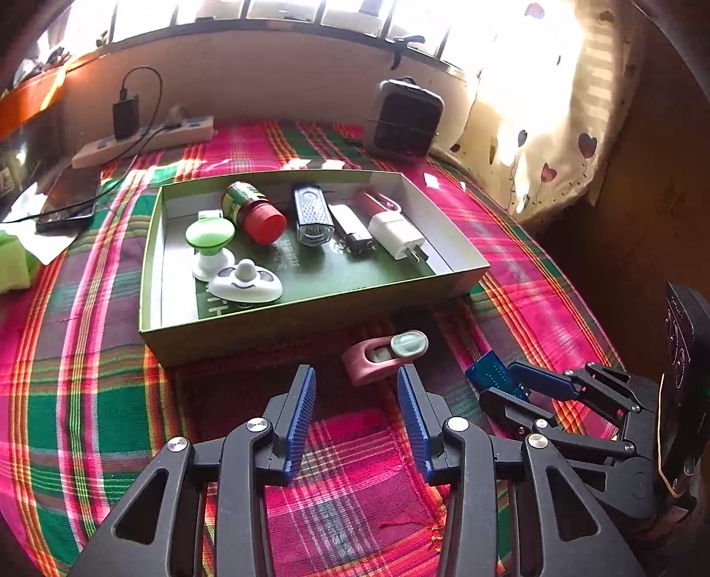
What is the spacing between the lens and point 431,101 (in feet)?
1.08

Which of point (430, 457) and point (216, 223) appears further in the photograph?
point (216, 223)

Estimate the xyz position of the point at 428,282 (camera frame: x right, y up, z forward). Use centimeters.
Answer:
(4.9, 1.2, 17.6)

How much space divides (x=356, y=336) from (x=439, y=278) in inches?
2.66

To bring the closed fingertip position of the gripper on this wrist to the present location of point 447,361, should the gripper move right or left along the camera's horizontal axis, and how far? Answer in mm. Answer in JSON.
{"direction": "right", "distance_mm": 65}

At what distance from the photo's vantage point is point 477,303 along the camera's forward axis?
22.5 centimetres

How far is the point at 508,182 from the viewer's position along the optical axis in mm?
514

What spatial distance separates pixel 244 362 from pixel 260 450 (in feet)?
0.26

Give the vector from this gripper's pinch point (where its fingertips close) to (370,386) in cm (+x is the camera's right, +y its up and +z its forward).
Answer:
(1.0, -1.5, 2.3)

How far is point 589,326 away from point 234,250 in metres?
0.42

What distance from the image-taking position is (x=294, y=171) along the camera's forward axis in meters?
0.22

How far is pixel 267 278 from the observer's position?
0.16 metres

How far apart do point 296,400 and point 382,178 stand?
0.818ft

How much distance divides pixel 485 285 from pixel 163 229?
292mm

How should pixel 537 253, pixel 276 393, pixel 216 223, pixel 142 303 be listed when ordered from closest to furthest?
pixel 142 303 < pixel 276 393 < pixel 216 223 < pixel 537 253

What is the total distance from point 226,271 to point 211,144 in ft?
0.99

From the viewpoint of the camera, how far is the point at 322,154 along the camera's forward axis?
356 millimetres

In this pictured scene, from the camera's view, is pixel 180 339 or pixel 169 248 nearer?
pixel 180 339

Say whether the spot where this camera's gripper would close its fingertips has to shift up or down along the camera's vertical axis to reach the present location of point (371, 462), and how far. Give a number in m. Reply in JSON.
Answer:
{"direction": "down", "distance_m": 0.049}

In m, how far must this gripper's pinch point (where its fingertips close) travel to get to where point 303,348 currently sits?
0.04

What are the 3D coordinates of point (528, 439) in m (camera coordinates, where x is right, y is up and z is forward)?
(0.054, -0.043, 0.065)

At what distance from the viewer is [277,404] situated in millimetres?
91

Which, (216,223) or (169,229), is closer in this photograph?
(216,223)

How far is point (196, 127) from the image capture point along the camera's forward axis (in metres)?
0.30

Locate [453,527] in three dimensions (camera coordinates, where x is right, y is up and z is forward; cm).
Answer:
(2.1, -4.9, 4.1)

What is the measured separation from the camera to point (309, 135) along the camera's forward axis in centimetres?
40.6

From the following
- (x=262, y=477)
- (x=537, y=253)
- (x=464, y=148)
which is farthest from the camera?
(x=464, y=148)
